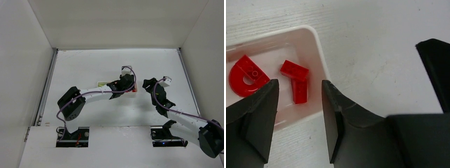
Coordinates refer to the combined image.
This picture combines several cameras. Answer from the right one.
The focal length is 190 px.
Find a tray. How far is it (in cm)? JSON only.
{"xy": [319, 53], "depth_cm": 20.6}
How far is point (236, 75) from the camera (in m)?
0.217
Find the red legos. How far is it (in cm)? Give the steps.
Pixel: (294, 70)
Opposite edges: (290, 61), (307, 100)
Apparent span = √((307 − 290)² + (100 − 61)²) = 43 px
Actual span ≈ 5.6 cm
Distance = focal length × actual span / apparent span = 190 × 5.6 / 43 = 24.7 cm
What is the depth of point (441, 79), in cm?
12.4
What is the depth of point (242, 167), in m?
0.073
